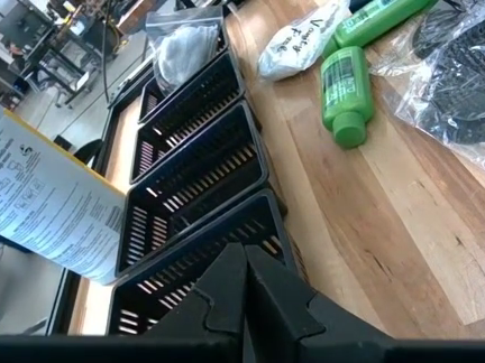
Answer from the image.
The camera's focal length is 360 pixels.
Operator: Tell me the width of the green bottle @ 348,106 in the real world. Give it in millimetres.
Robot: 36 mm
